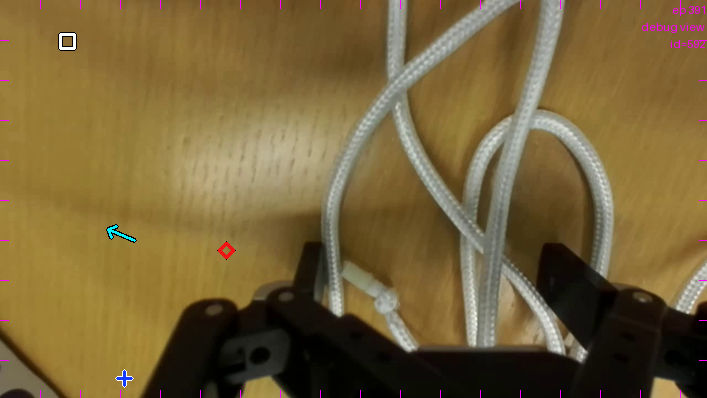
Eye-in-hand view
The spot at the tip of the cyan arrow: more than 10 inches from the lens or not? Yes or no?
no
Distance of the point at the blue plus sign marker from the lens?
7.5 inches
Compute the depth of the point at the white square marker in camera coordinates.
5.9 inches
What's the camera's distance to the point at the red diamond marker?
6.7 inches
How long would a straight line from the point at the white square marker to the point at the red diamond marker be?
3.9 inches
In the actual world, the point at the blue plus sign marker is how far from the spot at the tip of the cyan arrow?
2.9 inches
